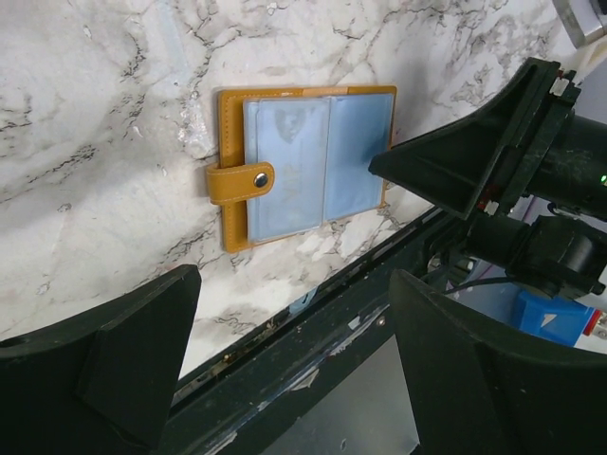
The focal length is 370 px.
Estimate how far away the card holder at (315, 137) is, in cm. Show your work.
Actual span ≈ 9.9 cm
Edges: (299, 88), (303, 231)
Span in the image = √((303 − 299)² + (231 − 88)²) = 143 px
Distance from the camera = focal length × actual span / span in the image = 370 × 9.9 / 143 = 25.6 cm
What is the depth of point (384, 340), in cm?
45.2
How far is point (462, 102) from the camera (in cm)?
37.4
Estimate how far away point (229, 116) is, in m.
0.21
